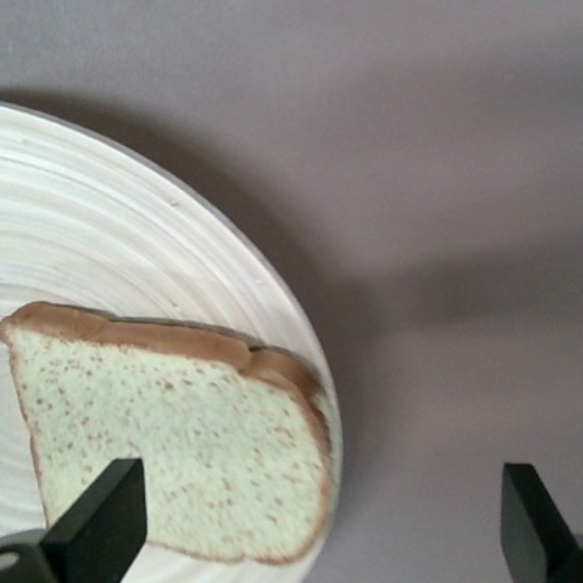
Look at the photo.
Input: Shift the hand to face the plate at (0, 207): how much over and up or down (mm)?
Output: left by 138, then up by 70
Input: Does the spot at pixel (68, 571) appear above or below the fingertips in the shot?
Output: below
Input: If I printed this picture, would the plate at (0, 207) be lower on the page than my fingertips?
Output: no
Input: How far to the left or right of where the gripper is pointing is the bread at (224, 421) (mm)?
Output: left by 47
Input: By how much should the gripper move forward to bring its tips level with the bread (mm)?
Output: 82
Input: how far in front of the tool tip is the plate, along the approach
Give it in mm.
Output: 90
